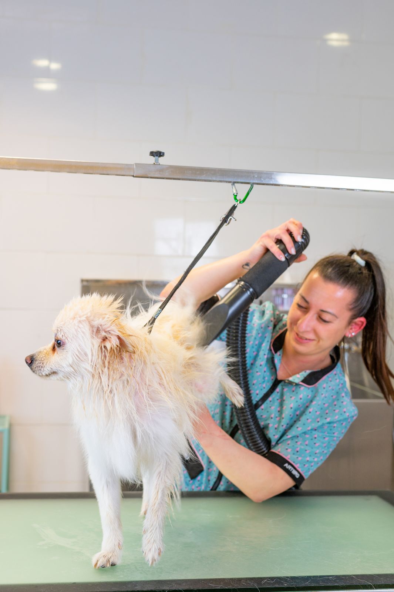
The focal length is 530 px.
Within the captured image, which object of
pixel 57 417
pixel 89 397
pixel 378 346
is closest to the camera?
pixel 89 397

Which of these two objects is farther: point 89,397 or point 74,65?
point 74,65

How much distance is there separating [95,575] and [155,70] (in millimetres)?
2458

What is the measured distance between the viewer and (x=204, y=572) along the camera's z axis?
3.08 ft

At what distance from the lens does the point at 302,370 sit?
1618mm

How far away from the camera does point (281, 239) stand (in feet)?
3.60

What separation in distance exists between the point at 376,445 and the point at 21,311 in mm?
1809

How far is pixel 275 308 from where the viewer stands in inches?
72.8

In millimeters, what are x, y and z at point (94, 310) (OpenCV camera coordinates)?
(-166, 24, 860)

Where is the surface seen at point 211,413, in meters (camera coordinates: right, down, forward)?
(0.04, 0.34, 1.56)

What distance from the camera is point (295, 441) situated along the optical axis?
1.44 metres

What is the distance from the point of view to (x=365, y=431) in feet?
8.29

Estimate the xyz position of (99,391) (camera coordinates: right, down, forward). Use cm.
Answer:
(-16, 15, 85)

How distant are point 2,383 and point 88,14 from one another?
187 cm

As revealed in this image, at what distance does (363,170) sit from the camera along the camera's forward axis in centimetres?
292

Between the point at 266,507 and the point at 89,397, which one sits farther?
the point at 266,507

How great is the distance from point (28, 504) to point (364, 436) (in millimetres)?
1740

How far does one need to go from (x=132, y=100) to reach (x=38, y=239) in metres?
0.86

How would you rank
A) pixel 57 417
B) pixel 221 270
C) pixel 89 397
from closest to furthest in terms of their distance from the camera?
pixel 89 397
pixel 221 270
pixel 57 417

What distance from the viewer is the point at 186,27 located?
275 cm

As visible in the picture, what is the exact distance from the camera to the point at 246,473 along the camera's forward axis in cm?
127

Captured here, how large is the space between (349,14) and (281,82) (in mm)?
526
